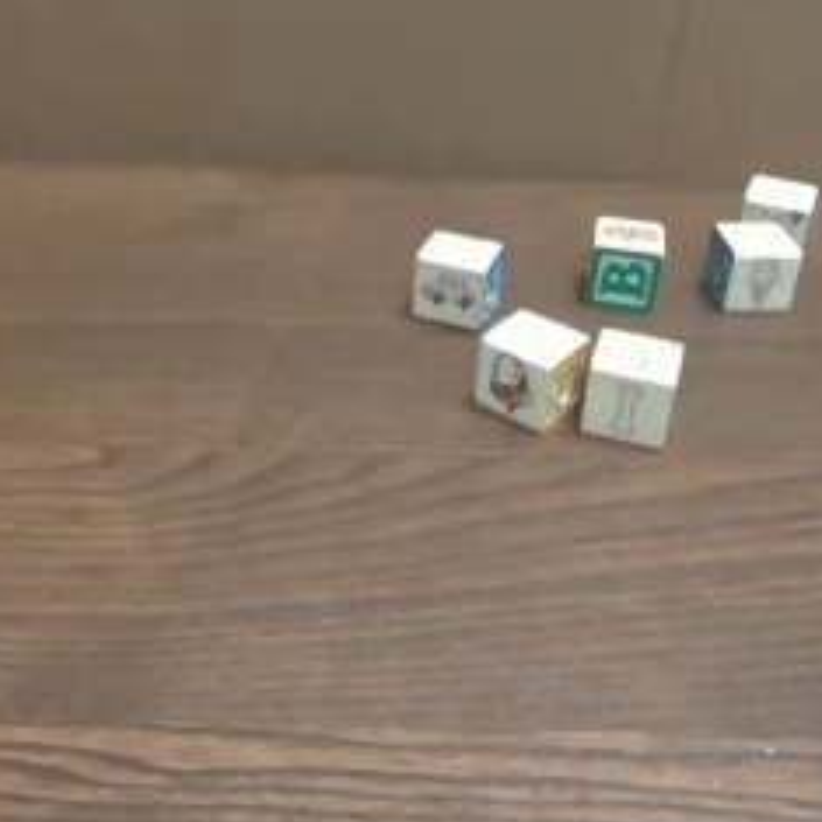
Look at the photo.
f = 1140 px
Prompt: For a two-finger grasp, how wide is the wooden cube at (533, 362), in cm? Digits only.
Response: 3.9

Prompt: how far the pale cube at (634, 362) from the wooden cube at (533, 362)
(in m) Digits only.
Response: 0.036

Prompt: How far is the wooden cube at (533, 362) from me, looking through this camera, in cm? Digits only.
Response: 40.4

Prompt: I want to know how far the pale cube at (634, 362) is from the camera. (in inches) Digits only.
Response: 15.9

